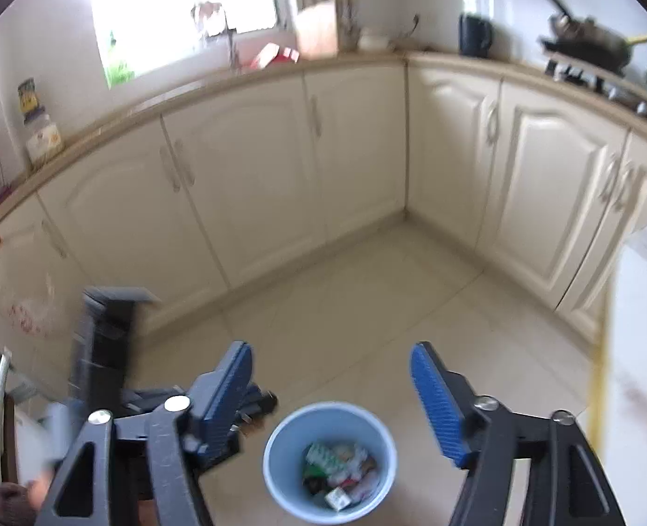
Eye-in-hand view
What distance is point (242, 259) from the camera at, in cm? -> Depth: 100.4 centimetres.
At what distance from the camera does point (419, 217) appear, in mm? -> It's roughly 1253 millimetres from the lens.
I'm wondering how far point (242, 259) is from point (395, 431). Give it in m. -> 0.748 metres or so.
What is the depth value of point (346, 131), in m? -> It's roughly 0.940 metres from the lens.
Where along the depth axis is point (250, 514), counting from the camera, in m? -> Roughly 0.512 metres.
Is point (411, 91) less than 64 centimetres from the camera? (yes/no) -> No.
